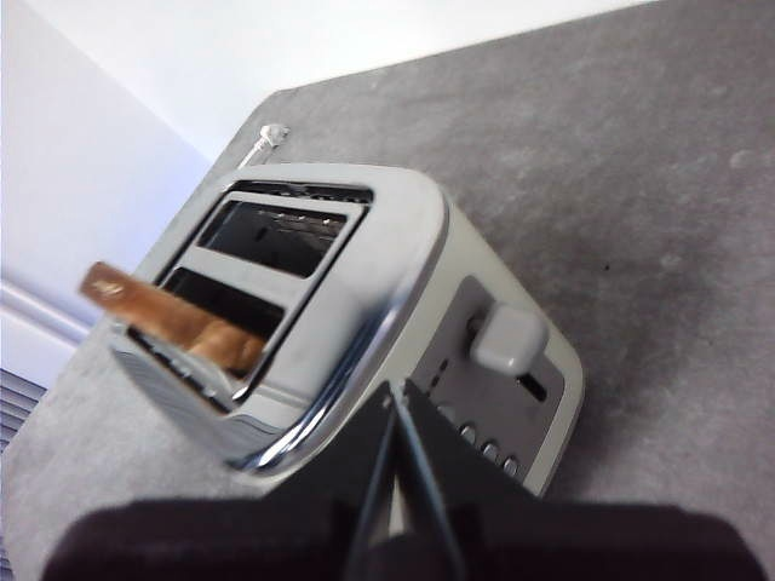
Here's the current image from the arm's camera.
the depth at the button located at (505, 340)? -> Around 220 millimetres.
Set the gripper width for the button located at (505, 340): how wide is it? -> Around 26 millimetres.
